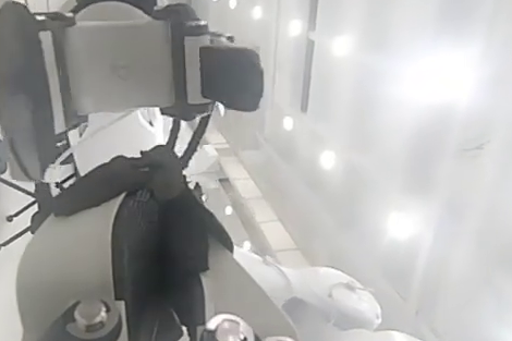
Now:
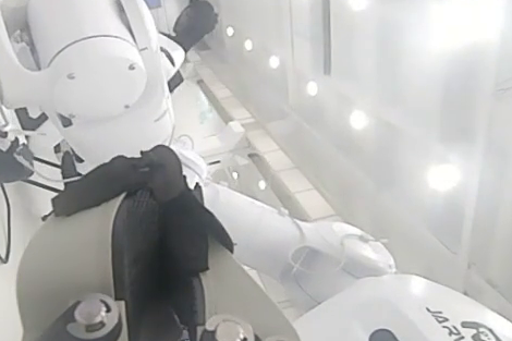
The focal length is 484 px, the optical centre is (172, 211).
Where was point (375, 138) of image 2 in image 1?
[341, 180]
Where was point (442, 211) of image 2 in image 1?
[396, 258]
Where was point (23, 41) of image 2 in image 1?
moved
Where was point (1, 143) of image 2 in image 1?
out of view
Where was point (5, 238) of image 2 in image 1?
out of view
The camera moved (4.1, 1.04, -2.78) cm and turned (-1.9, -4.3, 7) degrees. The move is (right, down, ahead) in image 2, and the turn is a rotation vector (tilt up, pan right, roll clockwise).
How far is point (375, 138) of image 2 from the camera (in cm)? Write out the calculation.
Same point in image 1: (341, 180)
Lens distortion: small
Without the rotation = (341, 180) rotated by (1.9, 4.3, -7) degrees = (377, 139)
Shift in x = 377 − 375 = 2 px, too small to triangulate
Estimated depth ≈ 577.1 cm
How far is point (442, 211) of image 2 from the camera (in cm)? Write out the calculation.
Same point in image 1: (396, 258)
Lens distortion: small
Without the rotation = (396, 258) rotated by (1.9, 4.3, -7) degrees = (445, 212)
Shift in x = 445 − 442 = 3 px, too small to triangulate
Estimated depth ≈ 511.3 cm
